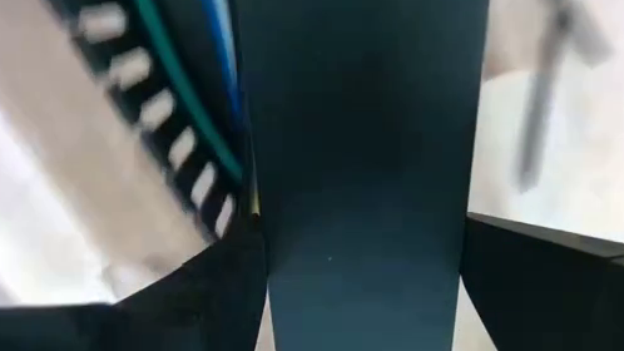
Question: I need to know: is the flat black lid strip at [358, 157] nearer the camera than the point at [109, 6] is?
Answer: yep

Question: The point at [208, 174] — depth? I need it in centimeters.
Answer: 16.1

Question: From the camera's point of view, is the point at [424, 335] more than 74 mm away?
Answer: yep

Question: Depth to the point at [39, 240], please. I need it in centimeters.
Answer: 17.4

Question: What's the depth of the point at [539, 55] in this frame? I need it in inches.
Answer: 5.5

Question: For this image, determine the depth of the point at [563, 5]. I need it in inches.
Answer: 5.2

